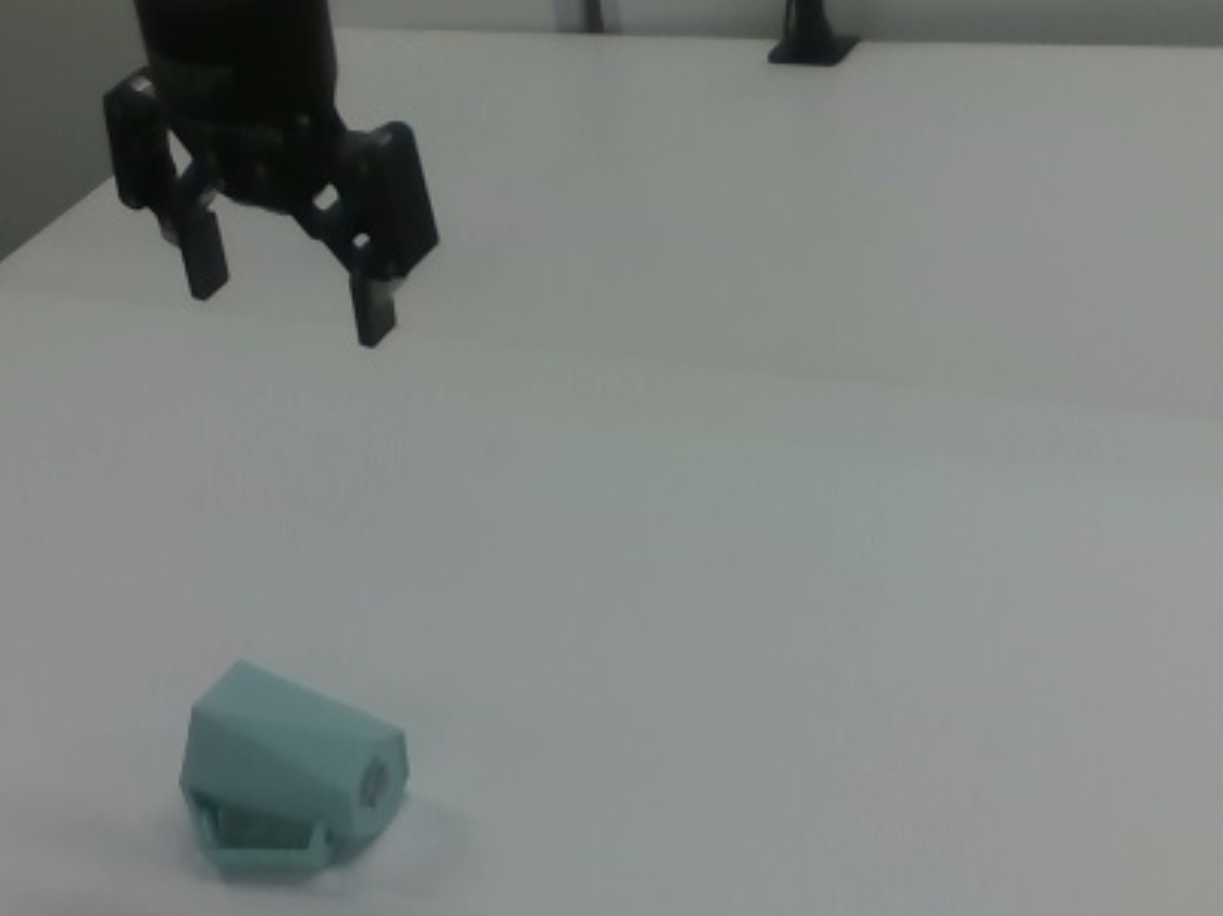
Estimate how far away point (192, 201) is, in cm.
78.9
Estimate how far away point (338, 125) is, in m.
0.74
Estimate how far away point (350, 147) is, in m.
0.74
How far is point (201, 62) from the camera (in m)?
0.71
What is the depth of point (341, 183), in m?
0.78
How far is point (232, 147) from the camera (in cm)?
76.2
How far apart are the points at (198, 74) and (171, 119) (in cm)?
6.6
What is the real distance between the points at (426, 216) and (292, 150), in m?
0.06
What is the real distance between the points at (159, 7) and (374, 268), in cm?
13.7
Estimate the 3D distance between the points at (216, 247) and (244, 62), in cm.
14.2
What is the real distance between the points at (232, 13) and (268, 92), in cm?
3.5
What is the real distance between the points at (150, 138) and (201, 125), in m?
0.04
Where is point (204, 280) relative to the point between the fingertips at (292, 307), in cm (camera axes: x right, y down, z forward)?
-4.1, -1.3, 1.0
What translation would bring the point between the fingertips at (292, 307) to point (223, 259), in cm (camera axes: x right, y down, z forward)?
-3.4, -2.4, 1.8
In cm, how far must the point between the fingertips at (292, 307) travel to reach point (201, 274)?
4.5
